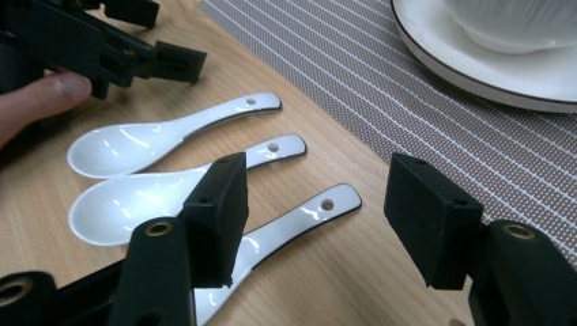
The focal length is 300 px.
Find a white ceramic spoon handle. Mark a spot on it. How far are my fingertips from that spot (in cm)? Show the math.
Where the fingertips would meet: pixel (311, 179), depth ≈ 11.2 cm
White ceramic spoon handle: pixel (251, 103), depth ≈ 20.3 cm
Forward = object depth - fingertip depth = 20.3 - 11.2 = 9.1 cm
Right of the fingertips ≈ -3.4 cm
Down from the fingertips ≈ -4.7 cm
Total distance = √(forward² + right² + down²) = √(9.1² + (-3.4)² + (-4.7)²) = 10.8 cm
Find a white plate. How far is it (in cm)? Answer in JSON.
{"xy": [525, 80], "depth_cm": 18.4}
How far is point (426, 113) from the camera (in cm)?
18.9
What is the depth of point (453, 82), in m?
0.173
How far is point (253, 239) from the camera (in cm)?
15.7
